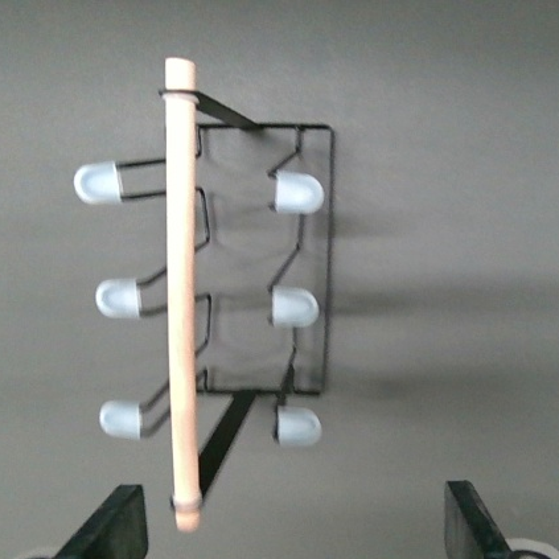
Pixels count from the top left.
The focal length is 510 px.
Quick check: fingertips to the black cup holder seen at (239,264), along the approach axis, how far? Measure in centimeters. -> 27.8 centimeters
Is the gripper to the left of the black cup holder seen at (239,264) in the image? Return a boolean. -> false
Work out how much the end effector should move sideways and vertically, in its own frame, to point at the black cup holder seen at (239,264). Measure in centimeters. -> left by 6.6 centimeters, up by 8.7 centimeters
